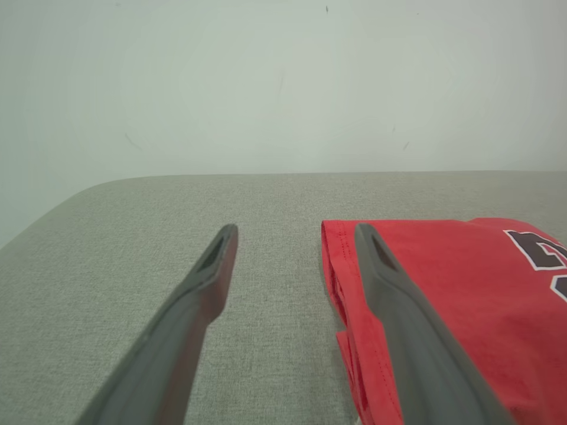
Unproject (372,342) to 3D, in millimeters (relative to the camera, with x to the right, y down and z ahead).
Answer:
(52, 76, 159)

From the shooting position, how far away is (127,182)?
1.560 feet

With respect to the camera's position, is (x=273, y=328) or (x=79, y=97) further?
(x=79, y=97)

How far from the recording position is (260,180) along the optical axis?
45.7cm

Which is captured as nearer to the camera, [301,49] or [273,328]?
[273,328]

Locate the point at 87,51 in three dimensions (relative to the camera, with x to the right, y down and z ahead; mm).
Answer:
(-371, -306, 550)

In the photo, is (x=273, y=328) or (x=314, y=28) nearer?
(x=273, y=328)

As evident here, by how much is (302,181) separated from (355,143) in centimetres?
25.6

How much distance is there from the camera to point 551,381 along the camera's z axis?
13.9 cm

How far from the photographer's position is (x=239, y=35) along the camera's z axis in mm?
541

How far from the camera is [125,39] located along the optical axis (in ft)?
1.781

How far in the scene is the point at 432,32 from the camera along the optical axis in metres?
0.535

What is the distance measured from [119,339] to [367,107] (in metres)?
0.582

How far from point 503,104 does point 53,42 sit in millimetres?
912

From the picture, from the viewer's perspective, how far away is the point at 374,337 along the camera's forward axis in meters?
0.162

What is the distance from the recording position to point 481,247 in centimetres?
21.8

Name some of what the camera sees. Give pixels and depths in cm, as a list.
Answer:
- garment (481, 307): 17.5 cm

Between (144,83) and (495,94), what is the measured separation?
0.720m
